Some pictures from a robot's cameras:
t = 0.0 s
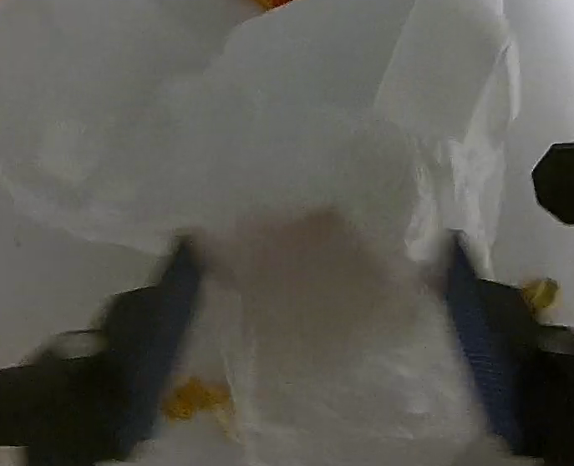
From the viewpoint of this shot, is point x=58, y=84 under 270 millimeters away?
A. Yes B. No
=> A. Yes
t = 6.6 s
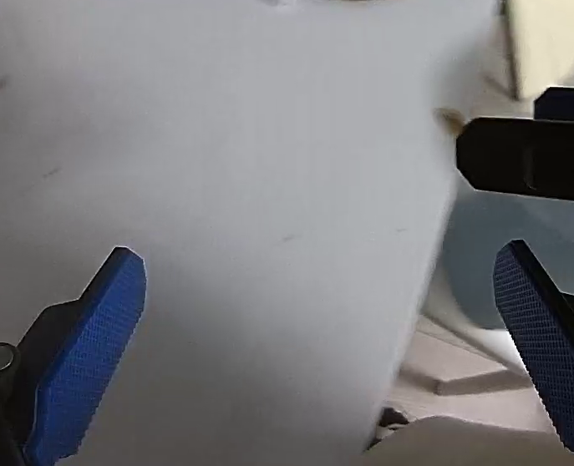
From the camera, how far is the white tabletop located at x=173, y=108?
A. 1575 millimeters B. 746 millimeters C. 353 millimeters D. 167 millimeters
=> C. 353 millimeters
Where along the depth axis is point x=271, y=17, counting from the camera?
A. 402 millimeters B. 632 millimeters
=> A. 402 millimeters
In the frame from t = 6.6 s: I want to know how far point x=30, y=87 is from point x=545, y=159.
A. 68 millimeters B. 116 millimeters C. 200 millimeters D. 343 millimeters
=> D. 343 millimeters
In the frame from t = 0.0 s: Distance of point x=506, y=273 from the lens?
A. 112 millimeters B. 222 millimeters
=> B. 222 millimeters
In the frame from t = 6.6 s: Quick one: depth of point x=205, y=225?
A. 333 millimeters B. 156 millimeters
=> A. 333 millimeters
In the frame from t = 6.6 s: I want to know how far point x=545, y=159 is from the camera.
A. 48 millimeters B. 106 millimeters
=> B. 106 millimeters
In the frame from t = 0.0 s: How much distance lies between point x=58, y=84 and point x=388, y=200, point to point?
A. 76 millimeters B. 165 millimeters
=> B. 165 millimeters
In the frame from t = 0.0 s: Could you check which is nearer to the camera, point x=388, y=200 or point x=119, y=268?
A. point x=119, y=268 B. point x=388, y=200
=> B. point x=388, y=200
